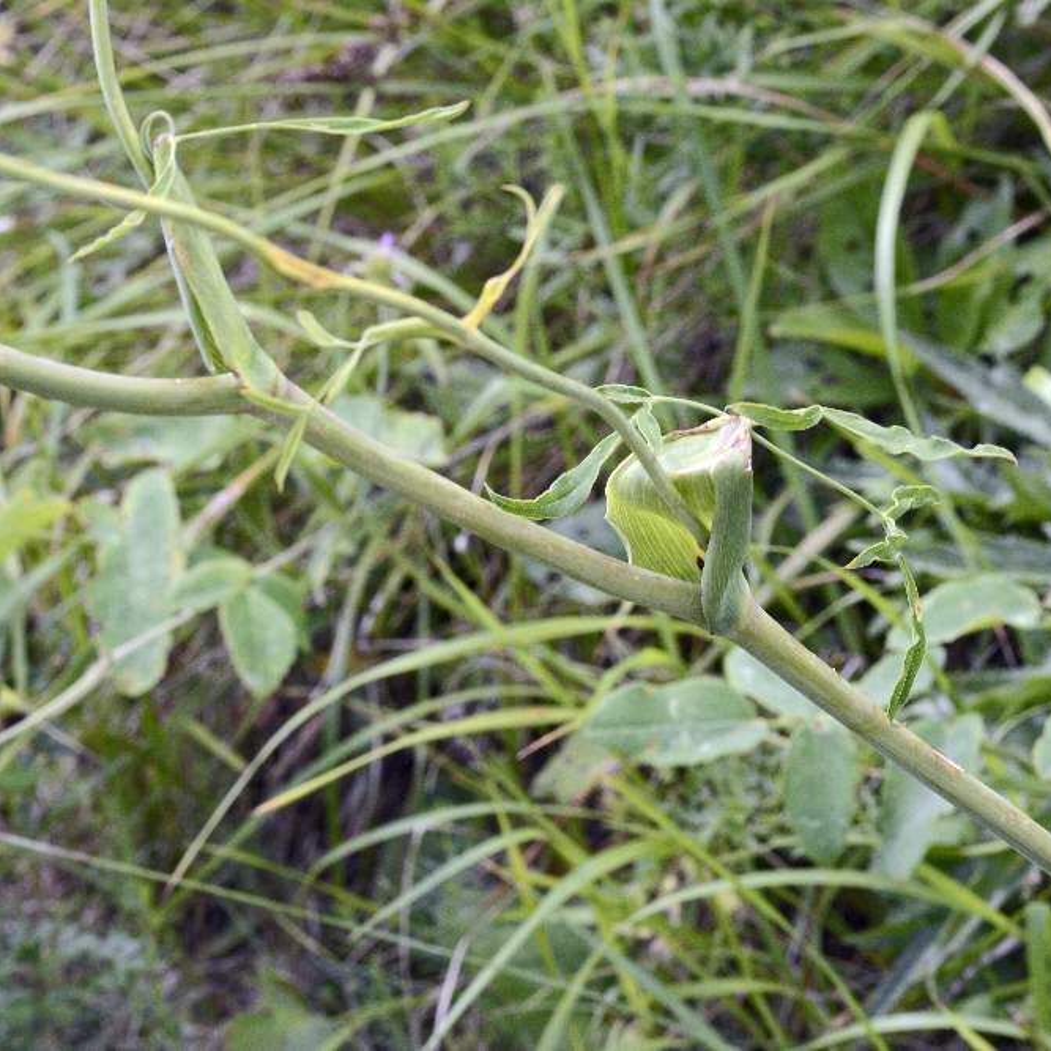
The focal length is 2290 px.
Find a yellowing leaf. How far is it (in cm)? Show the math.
Location: (530, 238)
Opposite edges: (473, 326), (552, 186)
Span in pixels = √((552 − 473)² + (326 − 186)²) = 161 px
Actual span ≈ 3.2 cm
Depth = focal length × actual span ÷ span in pixels = 2290 × 3.2 ÷ 161 = 45.5 cm
